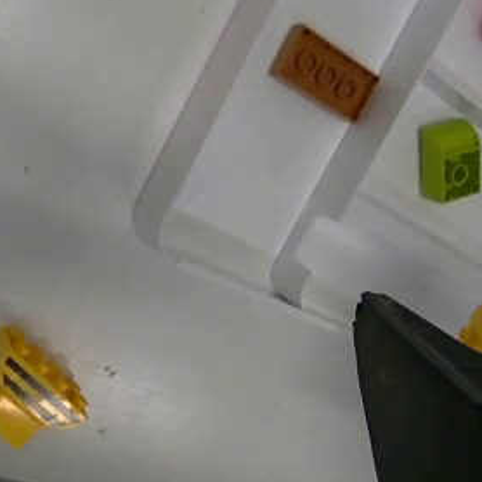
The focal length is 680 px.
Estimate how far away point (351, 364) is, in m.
0.48
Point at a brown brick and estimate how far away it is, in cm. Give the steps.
Position in the image: (312, 65)
Opposite edges: (311, 96), (339, 48)
Apparent span = √((339 − 311)² + (96 − 48)²) = 56 px
Physical span ≈ 3.2 cm
Distance = focal length × physical span ÷ apparent span = 680 × 3.2 ÷ 56 = 38.9 cm
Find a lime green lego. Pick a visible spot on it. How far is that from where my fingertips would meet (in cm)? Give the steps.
Where the fingertips would meet: at (163, 304), depth ≈ 14.9 cm
Lime green lego: at (446, 143), depth ≈ 42.5 cm
Ahead = object depth − fingertip depth = 42.5 − 14.9 = 27.6 cm
Right of the fingertips ≈ 16.6 cm
Down from the fingertips ≈ -7.0 cm
Distance = √(ahead² + right² + down²) = √(27.6² + 16.6² + (-7.0)²) = 33.0 cm
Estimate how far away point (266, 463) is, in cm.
47.5
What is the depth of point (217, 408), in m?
0.45
